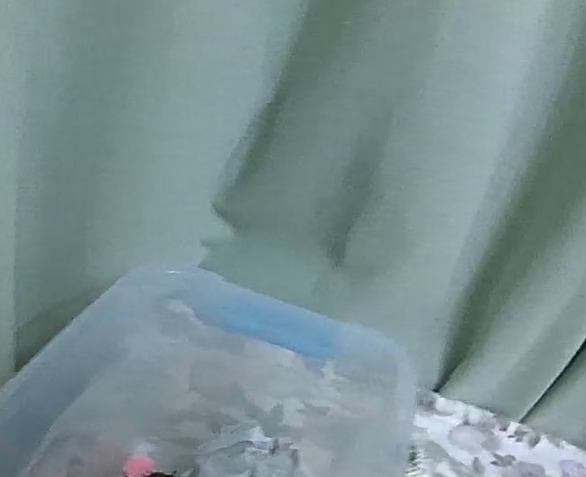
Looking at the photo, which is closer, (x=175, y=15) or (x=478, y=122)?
(x=175, y=15)

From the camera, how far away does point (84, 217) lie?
0.480 meters

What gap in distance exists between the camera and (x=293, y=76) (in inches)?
19.20

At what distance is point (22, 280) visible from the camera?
502mm

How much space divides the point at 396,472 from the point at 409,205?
0.880ft

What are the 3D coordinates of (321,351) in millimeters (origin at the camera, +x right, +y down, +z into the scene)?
(21, 79, 385)

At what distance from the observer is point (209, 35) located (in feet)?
1.390

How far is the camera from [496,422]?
571 mm

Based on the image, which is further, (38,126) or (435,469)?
(435,469)

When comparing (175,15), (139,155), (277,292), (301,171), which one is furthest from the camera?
(277,292)

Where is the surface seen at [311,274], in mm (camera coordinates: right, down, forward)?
(18, 36, 556)

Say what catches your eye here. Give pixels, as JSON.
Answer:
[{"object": "clear bin", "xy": [361, 451]}]

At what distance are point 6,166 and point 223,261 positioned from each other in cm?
30.9

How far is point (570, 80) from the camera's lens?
44.2 centimetres

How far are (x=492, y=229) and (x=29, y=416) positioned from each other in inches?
17.30

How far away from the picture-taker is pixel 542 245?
18.68 inches

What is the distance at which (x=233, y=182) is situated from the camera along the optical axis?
556 millimetres

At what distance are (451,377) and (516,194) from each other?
20.7cm
